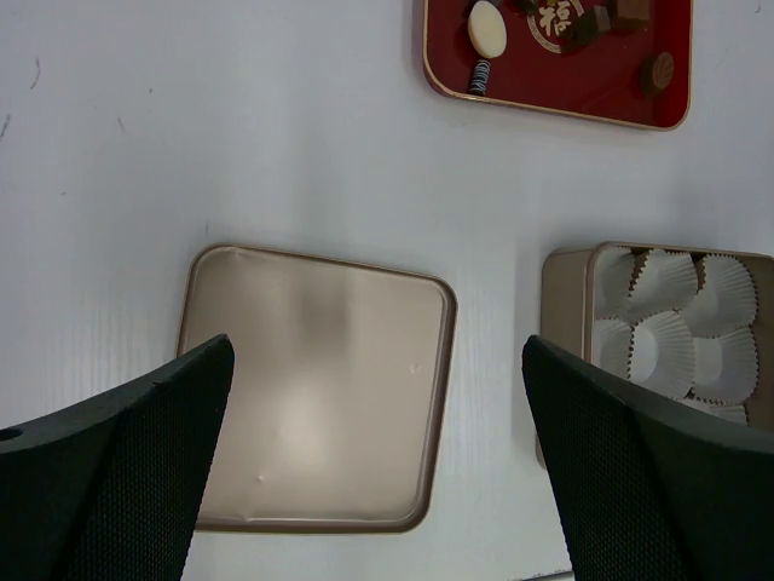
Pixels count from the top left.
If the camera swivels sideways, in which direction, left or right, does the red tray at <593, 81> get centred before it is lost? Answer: Right
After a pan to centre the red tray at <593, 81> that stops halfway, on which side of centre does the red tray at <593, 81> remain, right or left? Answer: Right
